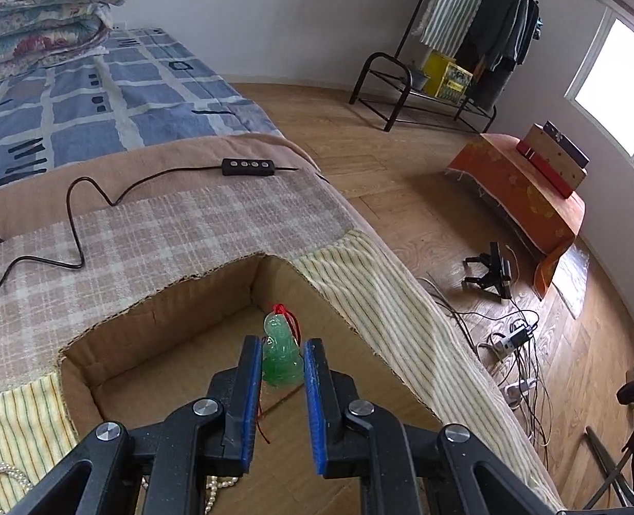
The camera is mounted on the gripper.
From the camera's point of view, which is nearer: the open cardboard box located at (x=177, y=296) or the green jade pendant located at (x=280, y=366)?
the green jade pendant

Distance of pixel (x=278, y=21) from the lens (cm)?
126.6 cm

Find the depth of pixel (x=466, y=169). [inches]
54.3 in

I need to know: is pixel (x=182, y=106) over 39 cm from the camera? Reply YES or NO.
YES

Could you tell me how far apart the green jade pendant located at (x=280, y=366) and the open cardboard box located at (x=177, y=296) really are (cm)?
10.4 cm

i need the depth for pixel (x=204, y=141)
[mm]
403 mm

